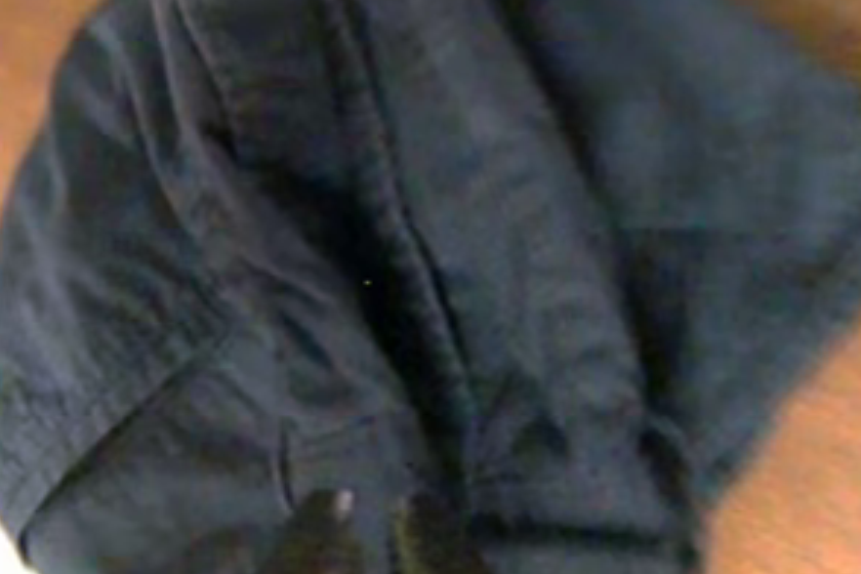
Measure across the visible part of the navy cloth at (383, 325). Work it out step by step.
Physical size ~ 24.2 cm
Endpoints: (50, 105), (700, 534)
Apparent size = sqrt((700 - 50)**2 + (534 - 105)**2) = 779 px
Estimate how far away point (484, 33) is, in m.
0.26
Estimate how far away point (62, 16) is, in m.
0.43
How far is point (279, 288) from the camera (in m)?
0.28
